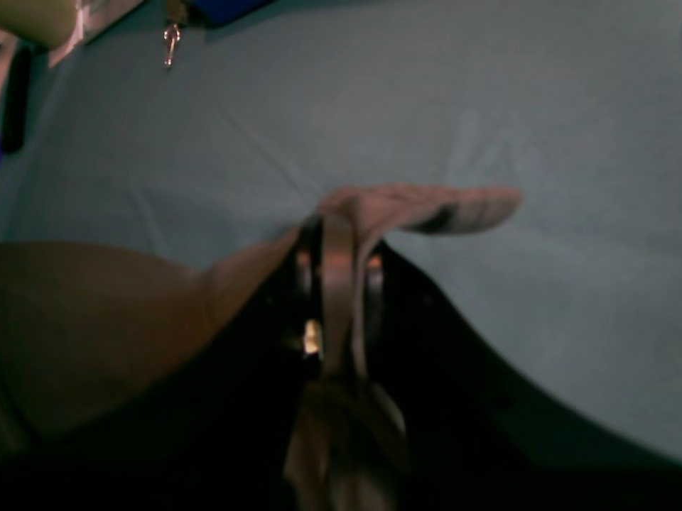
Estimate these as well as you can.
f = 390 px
| farther object (point <463, 287> | point <153, 166>) | point <153, 166> |
| farther object (point <620, 207> | point <494, 144>) | point <494, 144> |
| farther object (the bench at <533, 127> | point <139, 245>) | point <139, 245> |
| Euclidean distance point <153, 166> to point <620, 207> | 14.2 inches |
| point <487, 179> camera distance | 8.7 inches |
| point <444, 91> z-depth | 9.7 inches |
